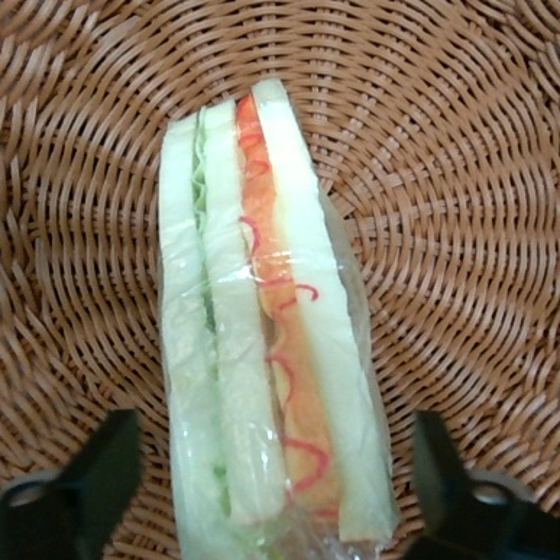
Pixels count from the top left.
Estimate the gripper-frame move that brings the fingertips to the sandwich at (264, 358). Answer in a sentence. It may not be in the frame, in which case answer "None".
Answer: In the tool frame, the sandwich at (264, 358) is offset from the fingertips by 0.2 cm to the left, 2.9 cm up and 2.0 cm back.
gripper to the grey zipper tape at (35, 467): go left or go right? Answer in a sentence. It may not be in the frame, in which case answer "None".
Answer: None
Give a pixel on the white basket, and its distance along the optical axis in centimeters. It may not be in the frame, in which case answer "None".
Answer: None
